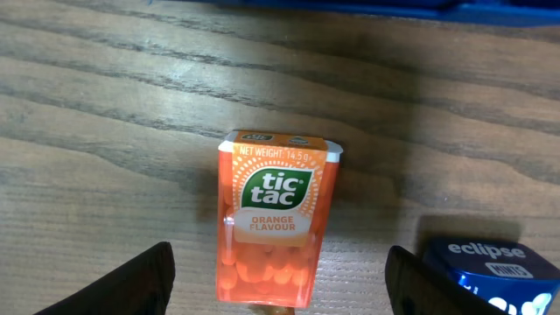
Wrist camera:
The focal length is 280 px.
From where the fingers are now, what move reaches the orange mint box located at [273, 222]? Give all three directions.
1 mm to the left, 13 mm up and 5 mm forward

